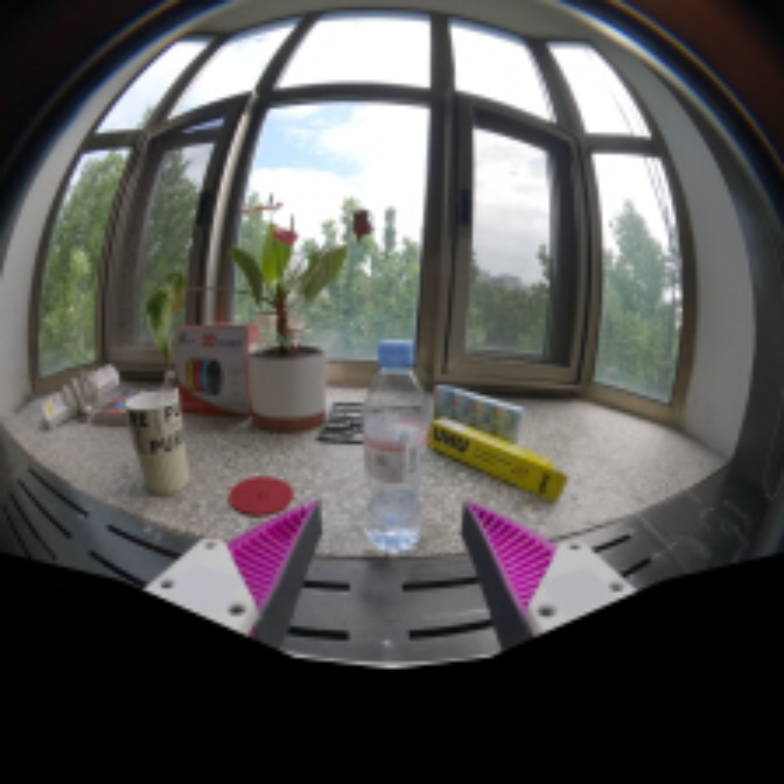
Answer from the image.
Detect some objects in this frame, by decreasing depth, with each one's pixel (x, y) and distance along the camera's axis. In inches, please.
black patterned flat object: [344, 421], 26.2 in
light blue box: [442, 397], 26.1 in
light blue box: [463, 400], 24.5 in
green plant: [278, 278], 24.4 in
red and white box: [211, 362], 23.8 in
light blue box: [481, 407], 23.4 in
white flower pot: [288, 393], 22.4 in
light blue box: [505, 418], 21.8 in
yellow UHU glue box: [526, 470], 16.6 in
red round coaster: [260, 495], 14.4 in
paper cup: [155, 418], 11.6 in
clear plastic water bottle: [397, 404], 10.2 in

